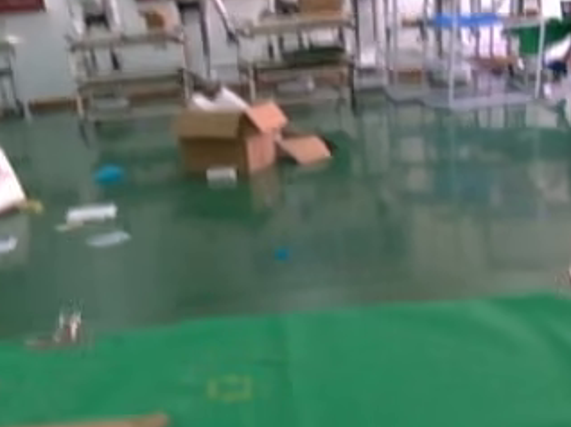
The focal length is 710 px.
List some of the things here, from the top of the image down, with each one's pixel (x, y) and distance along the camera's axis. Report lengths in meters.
1. blue plastic object: [474, 20]; 6.493 m
2. open cardboard box: [223, 131]; 4.242 m

